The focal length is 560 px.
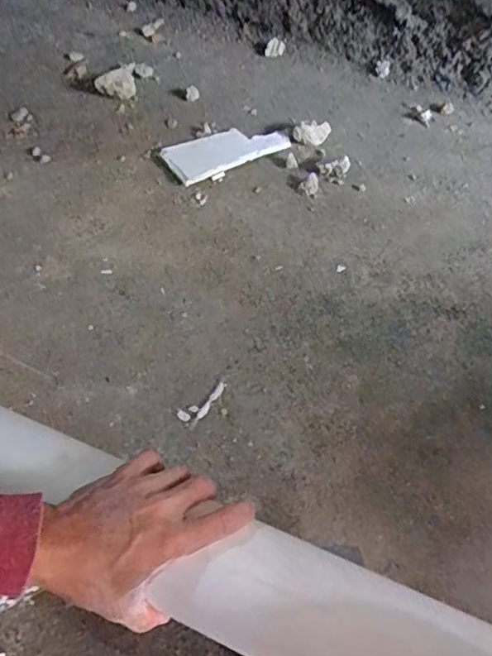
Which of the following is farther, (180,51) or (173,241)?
(180,51)

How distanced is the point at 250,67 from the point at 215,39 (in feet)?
0.464

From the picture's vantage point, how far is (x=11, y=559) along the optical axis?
34.9cm

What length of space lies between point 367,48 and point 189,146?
0.490 m

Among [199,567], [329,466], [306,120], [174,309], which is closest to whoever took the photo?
[199,567]

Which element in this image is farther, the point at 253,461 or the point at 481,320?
the point at 481,320

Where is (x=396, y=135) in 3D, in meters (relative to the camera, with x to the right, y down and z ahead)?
(0.286, -0.366, 1.047)

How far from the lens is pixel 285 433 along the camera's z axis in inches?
26.00

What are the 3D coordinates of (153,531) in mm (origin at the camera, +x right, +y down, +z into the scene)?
(-64, 140, 386)

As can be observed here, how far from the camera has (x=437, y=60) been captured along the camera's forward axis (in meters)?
1.147

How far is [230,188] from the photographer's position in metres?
0.937

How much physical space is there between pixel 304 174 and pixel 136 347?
0.435 metres

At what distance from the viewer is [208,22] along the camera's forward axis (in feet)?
4.236

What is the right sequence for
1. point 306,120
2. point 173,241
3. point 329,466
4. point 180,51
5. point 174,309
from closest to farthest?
point 329,466 → point 174,309 → point 173,241 → point 306,120 → point 180,51

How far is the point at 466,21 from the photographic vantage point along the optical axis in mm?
1080

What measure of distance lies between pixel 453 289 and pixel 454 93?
1.852 ft

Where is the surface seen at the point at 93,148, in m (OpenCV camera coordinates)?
(-0.278, -0.328, 1.012)

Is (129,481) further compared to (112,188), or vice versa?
(112,188)

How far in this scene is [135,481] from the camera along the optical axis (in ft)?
1.346

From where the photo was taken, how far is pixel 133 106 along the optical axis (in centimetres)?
109.0

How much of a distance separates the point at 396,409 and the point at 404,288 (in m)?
0.203

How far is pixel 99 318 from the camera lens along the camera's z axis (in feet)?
2.499

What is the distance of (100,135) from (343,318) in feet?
1.936
